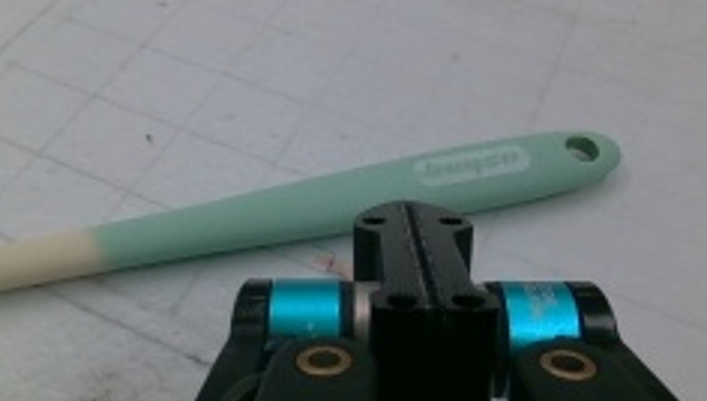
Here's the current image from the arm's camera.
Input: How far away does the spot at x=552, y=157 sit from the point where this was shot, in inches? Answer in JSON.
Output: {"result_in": 5}
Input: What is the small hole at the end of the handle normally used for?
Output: It is normally used to hang the item on a hook.
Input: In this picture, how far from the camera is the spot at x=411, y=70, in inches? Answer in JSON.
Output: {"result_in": 6}
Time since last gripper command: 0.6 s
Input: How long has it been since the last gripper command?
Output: It has been 0.6 s since the last gripper command.
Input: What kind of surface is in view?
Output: It is a whitish surface with faint grid-like lines and a few small dark marks.
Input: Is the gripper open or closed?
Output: It looks closed.
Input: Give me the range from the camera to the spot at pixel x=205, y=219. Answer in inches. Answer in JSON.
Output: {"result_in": 5}
